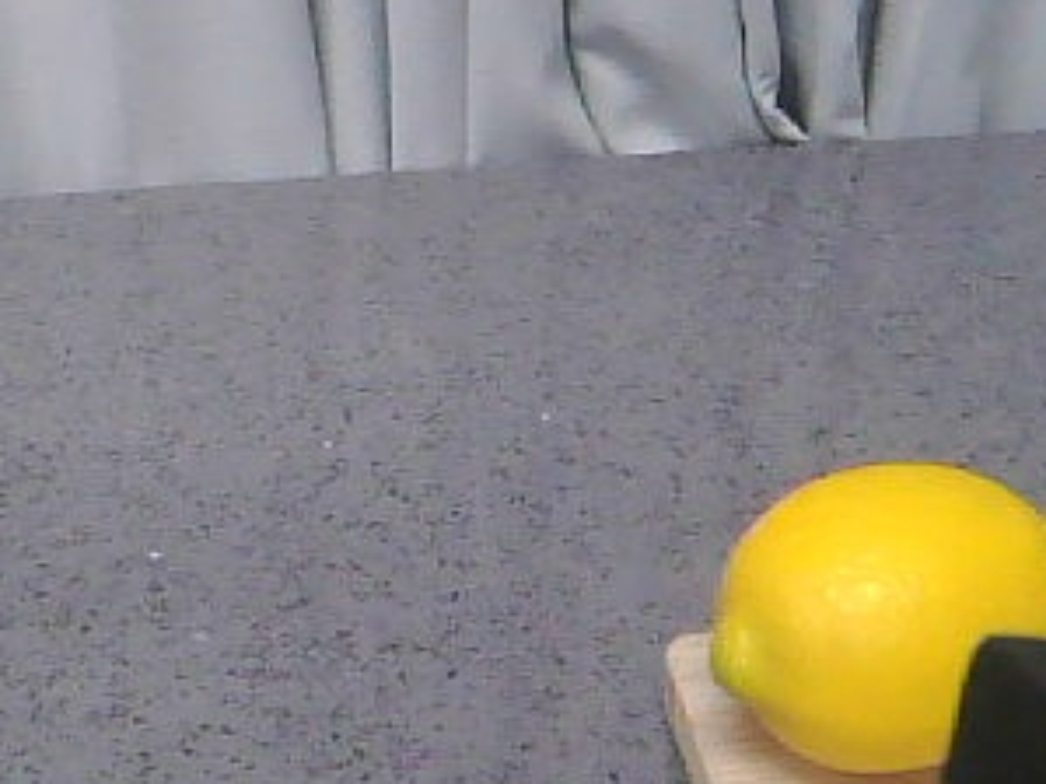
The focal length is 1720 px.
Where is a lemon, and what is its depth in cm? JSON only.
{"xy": [865, 593], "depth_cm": 36.7}
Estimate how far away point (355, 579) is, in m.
0.492
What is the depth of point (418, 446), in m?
0.549
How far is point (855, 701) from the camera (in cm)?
36.5
